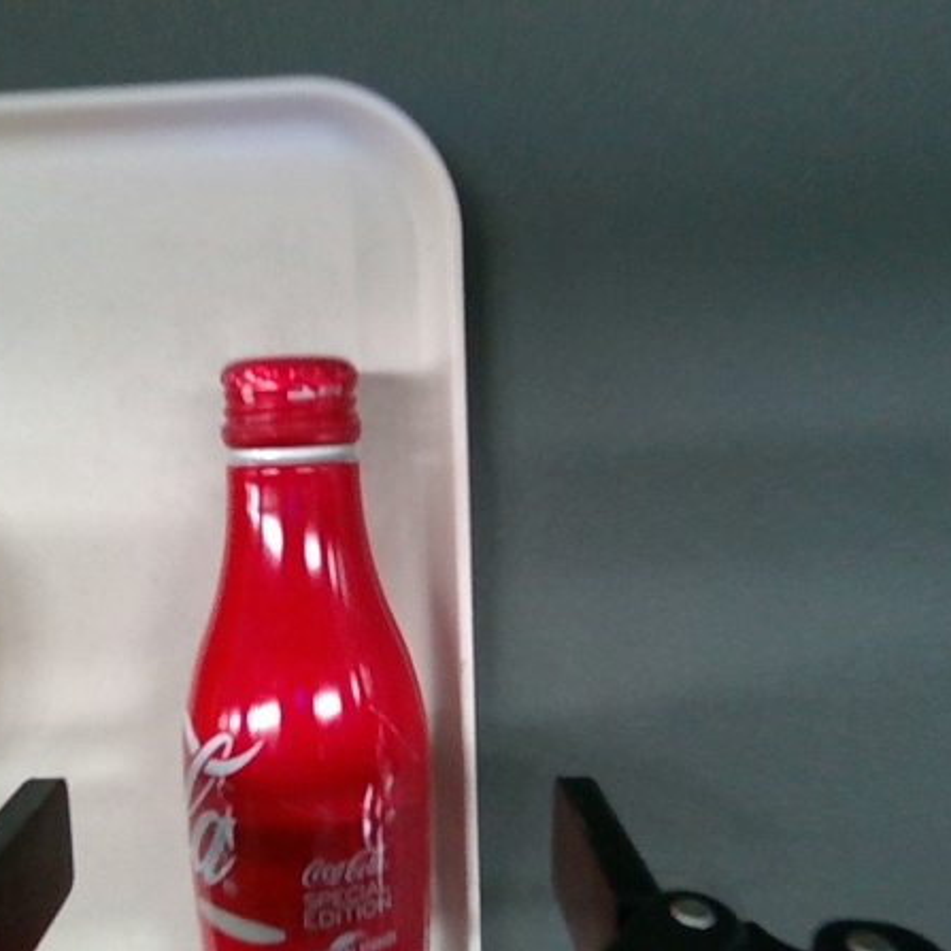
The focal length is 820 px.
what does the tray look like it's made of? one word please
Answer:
plastic
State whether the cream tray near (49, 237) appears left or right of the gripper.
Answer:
left
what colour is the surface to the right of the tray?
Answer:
it's a dark greenish grey.
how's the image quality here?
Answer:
a bit soft and grainy
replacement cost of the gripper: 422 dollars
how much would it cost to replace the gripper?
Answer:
422 dollars
